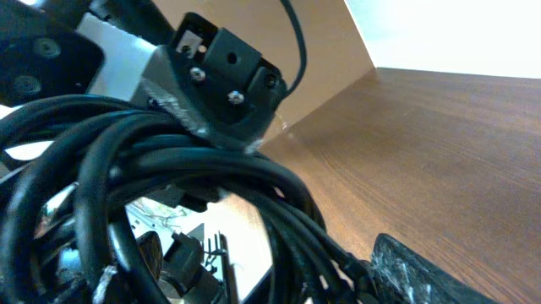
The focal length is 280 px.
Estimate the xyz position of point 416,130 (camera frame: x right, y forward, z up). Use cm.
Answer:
(33.6, 62.1, 4.6)

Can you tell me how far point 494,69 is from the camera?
612mm

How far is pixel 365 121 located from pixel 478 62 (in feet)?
0.939

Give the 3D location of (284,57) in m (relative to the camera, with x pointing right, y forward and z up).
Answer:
(0.056, 0.964, 0.327)

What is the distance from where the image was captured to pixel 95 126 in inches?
2.97

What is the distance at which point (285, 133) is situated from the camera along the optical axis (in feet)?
3.387

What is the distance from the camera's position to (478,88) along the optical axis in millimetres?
617

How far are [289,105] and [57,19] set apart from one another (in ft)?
3.039

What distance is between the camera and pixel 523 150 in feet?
1.428

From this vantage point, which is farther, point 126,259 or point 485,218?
point 485,218

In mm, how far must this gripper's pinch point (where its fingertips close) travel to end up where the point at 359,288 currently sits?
35

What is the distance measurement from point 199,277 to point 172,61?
1.484 feet

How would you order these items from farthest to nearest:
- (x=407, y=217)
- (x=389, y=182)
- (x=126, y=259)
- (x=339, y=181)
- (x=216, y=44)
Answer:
(x=339, y=181)
(x=389, y=182)
(x=407, y=217)
(x=216, y=44)
(x=126, y=259)

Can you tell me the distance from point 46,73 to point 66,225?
0.090 m

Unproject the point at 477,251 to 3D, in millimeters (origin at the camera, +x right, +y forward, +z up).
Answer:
(275, 359, -133)

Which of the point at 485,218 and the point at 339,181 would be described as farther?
the point at 339,181

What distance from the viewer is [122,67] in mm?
139

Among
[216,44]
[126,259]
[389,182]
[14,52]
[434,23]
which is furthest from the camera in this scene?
[434,23]

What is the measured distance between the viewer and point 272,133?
1.044 m

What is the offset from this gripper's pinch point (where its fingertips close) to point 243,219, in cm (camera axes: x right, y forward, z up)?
(-6.7, 63.4, -14.8)

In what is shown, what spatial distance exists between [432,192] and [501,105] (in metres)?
0.251

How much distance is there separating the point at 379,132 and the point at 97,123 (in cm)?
70.7

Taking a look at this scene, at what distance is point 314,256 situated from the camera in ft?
0.318

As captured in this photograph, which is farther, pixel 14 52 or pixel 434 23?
pixel 434 23

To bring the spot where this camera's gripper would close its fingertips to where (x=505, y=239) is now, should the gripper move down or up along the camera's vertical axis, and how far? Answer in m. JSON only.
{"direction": "down", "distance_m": 0.079}

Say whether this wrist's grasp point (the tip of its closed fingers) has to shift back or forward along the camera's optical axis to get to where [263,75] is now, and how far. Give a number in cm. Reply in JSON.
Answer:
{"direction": "forward", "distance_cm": 5.8}

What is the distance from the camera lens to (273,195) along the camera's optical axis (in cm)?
9.3
